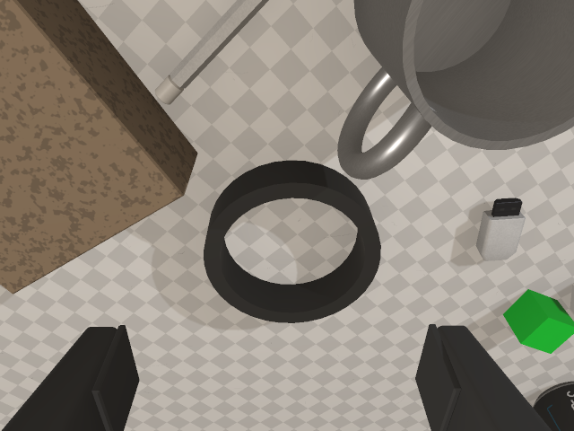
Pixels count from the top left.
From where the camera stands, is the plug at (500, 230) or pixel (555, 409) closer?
The plug at (500, 230)
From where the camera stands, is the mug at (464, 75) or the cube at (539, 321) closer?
The mug
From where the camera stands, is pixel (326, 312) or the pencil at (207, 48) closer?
The pencil at (207, 48)
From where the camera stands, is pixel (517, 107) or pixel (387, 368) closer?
Pixel (517, 107)
